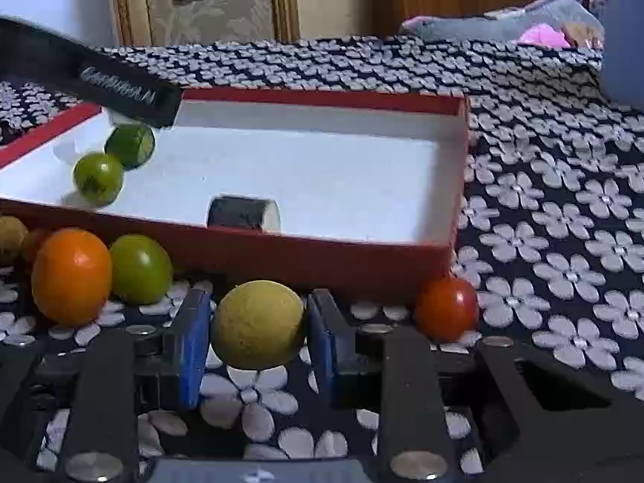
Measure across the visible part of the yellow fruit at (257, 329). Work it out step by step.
Physical span: about 2.3 cm
Opposite edges: (254, 369), (262, 280)
Span in pixels = sqrt((262 - 254)^2 + (369 - 280)^2) = 89 px
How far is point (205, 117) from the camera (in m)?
0.457
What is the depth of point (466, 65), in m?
0.594
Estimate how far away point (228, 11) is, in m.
1.200
